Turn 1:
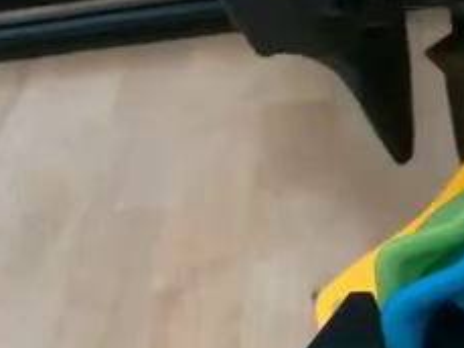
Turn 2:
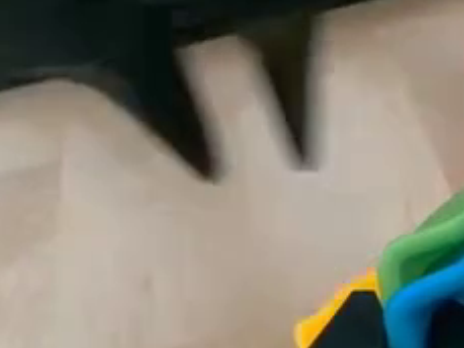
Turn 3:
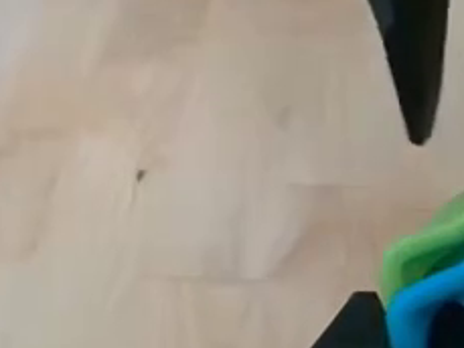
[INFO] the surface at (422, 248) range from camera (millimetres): 91
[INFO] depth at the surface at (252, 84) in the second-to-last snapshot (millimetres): 365
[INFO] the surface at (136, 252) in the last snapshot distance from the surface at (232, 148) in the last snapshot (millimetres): 58
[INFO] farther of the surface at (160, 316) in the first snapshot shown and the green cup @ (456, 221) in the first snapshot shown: surface at (160, 316) in the first snapshot shown
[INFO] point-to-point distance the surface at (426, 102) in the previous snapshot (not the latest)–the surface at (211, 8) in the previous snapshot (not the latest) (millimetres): 167
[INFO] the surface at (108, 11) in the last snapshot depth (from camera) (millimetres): 340
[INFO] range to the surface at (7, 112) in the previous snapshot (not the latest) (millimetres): 402
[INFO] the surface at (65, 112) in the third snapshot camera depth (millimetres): 309
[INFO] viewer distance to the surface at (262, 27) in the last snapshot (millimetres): 316
